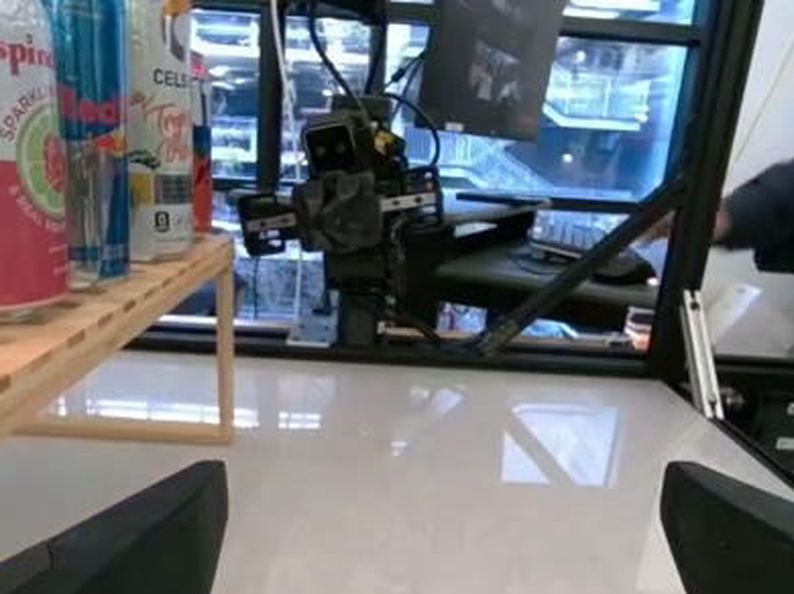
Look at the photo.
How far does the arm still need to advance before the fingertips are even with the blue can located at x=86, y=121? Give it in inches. 8.1
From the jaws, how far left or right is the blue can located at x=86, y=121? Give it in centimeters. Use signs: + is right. -13.7
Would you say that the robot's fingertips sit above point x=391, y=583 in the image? yes
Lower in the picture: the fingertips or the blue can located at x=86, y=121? the fingertips
